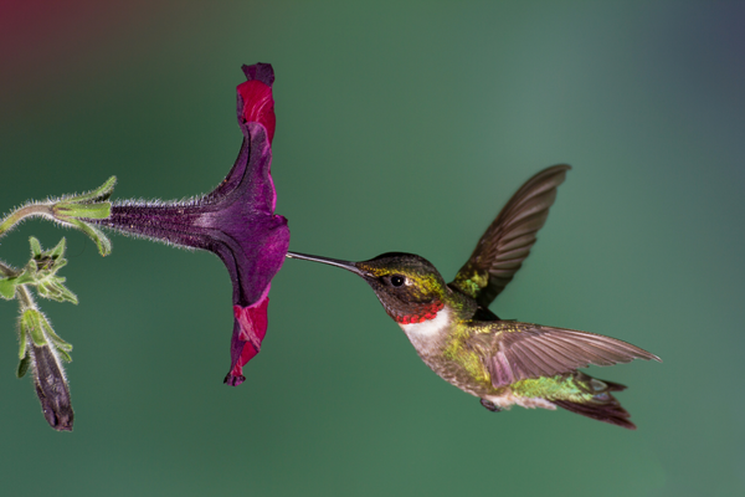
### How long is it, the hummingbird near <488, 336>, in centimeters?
8.6 cm

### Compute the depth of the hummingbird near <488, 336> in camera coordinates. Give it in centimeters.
16.1 cm

